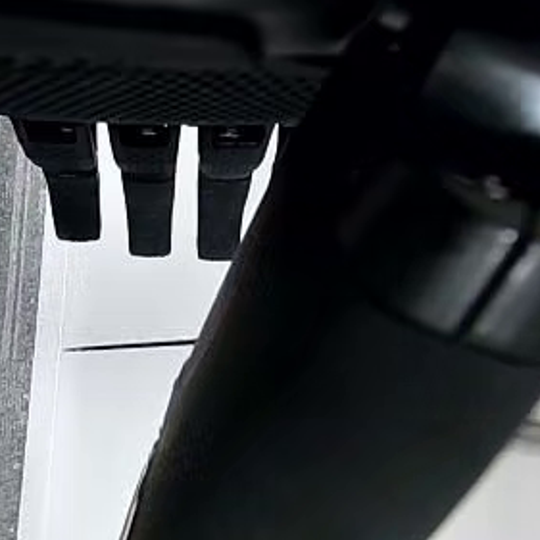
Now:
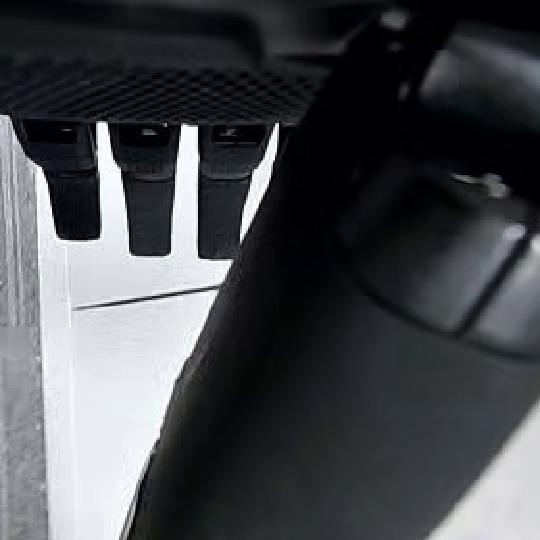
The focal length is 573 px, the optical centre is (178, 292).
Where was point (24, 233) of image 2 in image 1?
[27, 268]
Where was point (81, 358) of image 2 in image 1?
[63, 400]
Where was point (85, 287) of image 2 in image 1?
[74, 329]
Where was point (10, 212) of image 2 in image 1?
[16, 247]
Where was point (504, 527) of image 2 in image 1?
out of view
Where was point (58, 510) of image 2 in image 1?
out of view
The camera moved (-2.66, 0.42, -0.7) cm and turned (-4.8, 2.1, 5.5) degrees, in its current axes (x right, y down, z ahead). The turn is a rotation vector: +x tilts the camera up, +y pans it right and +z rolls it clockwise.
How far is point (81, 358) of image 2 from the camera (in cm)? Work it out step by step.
Match in image 1: (63, 400)
Lens distortion: small
Corrected for the turn = (63, 400) rotated by (4.8, -2.1, -5.5) degrees = (51, 363)
Parallax in x = 51 − 81 = -30 px
Pixels from centre = 51 − 178 = -127 px
Depth = (focal length × move right − pixels from centre × move ahead) ÷ parallax = (573 × (-2.66) − (-127) × (-0.7)) ÷ (-30) = (-1524.18 − 88.9) ÷ (-30) = -1613.08 ÷ (-30) = 53.8 cm
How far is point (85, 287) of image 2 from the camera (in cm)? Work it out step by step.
Match in image 1: (74, 329)
Lens distortion: small
Corrected for the turn = (74, 329) rotated by (4.8, -2.1, -5.5) degrees = (54, 292)
Parallax in x = 54 − 85 = -31 px
Pixels from centre = 54 − 178 = -124 px
Depth = (focal length × move right − pixels from centre × move ahead) ÷ parallax = (573 × (-2.66) − (-124) × (-0.7)) ÷ (-31) = (-1524.18 − 86.8) ÷ (-31) = -1610.98 ÷ (-31) = 52.0 cm
